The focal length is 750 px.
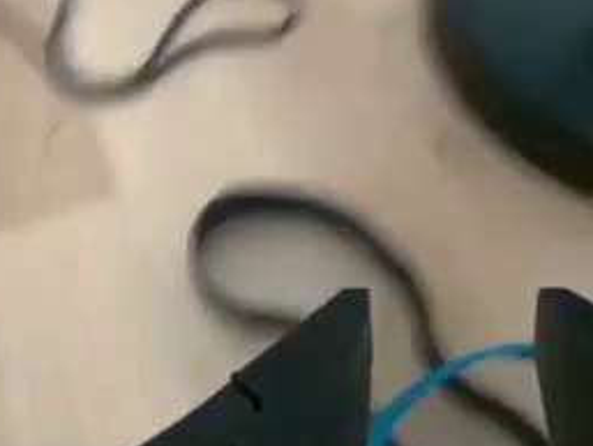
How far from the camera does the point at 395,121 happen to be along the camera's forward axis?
0.776 feet

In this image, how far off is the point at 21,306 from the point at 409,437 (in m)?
0.106

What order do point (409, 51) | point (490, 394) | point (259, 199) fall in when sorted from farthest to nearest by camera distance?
point (409, 51) → point (259, 199) → point (490, 394)

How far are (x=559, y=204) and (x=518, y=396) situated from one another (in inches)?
2.49

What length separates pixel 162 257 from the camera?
0.693 feet

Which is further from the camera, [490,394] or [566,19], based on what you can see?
[566,19]

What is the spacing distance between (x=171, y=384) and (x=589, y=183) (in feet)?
0.439

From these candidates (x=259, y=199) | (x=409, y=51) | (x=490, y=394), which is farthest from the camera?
(x=409, y=51)

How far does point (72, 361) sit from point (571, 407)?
0.141 metres

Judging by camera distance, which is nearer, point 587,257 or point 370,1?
point 587,257

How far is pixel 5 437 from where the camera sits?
0.618 feet

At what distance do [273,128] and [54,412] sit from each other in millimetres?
100

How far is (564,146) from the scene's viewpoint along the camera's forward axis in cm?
21.4

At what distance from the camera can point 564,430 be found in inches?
3.59

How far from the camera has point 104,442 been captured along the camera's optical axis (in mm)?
189

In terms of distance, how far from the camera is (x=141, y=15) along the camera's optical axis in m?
0.248

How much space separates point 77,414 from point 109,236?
0.048m

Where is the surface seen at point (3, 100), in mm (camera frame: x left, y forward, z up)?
(86, 230, 36)

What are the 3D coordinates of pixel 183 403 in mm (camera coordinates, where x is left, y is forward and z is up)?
(28, 194, -45)

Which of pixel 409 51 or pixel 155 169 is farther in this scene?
pixel 409 51

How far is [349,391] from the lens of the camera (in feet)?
0.266

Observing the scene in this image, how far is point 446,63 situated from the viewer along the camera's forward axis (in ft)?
0.780

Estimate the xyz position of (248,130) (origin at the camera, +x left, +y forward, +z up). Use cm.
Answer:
(1.4, 23.1, 2.8)
